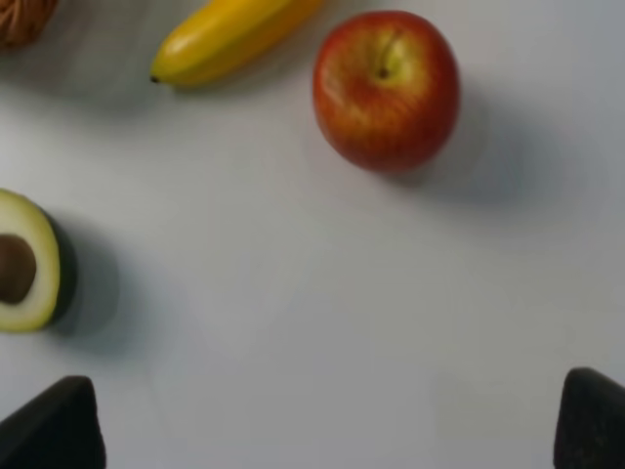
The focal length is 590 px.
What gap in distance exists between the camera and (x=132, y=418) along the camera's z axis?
37.0cm

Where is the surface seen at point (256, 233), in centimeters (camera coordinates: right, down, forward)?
(-3.6, -0.2, 37.0)

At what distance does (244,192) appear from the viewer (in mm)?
374

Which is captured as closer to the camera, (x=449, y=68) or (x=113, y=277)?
(x=449, y=68)

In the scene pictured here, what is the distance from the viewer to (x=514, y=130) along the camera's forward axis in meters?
0.366

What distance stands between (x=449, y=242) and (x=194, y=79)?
0.185 metres

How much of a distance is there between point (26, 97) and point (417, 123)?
25.5 centimetres

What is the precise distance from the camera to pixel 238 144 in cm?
37.7

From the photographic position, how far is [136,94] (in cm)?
38.3

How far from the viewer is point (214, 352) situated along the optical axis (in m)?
0.368

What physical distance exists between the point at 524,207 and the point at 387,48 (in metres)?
0.134

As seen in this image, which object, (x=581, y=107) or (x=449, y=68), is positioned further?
(x=581, y=107)

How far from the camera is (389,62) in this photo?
299 mm

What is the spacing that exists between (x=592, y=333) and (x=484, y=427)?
0.083 meters

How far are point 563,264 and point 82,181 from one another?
30.1 centimetres

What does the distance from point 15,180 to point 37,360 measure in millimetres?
115

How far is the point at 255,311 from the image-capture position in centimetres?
36.7

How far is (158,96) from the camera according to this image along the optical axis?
38.3cm

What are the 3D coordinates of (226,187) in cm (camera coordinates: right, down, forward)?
(-5.6, -3.1, 37.5)

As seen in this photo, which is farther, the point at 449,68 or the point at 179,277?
the point at 179,277

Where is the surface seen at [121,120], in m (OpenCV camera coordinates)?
(-0.123, -0.073, 0.382)
